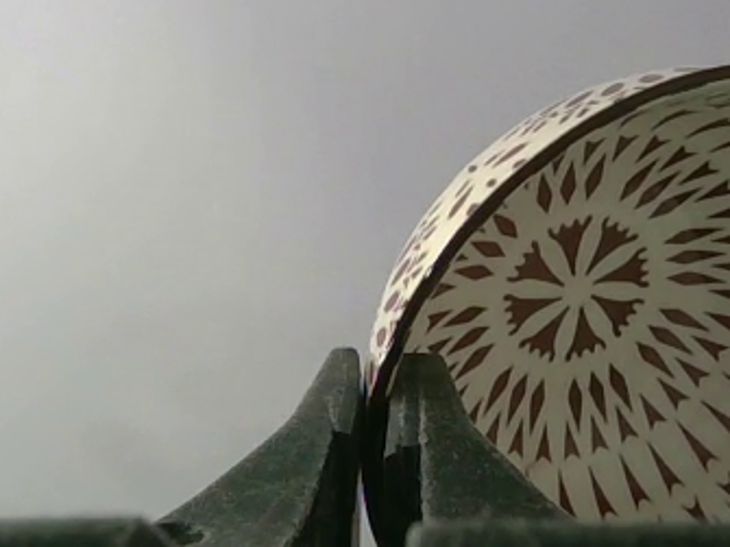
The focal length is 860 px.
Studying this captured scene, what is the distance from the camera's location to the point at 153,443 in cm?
56.4

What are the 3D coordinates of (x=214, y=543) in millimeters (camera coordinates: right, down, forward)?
(-12, 22, 72)

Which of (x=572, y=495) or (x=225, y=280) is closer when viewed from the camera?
(x=572, y=495)

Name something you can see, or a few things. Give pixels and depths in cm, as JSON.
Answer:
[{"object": "white lattice bowl", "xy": [702, 323], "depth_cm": 18.4}]

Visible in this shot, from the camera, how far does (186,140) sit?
1.621 feet

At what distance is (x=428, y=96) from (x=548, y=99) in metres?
0.062

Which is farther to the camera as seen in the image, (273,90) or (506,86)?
(273,90)

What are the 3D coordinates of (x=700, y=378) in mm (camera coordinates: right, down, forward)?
(75, 23, 186)

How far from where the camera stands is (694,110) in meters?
0.153

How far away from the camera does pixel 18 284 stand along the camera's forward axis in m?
0.565

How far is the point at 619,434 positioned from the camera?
0.618 ft

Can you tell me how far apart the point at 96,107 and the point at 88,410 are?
19.9 cm

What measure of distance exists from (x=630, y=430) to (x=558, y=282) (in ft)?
0.129

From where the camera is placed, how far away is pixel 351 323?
490 millimetres

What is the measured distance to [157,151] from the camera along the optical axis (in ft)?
1.647

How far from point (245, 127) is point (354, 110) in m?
0.065

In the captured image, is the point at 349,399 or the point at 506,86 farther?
the point at 506,86

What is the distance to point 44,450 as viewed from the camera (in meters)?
0.596
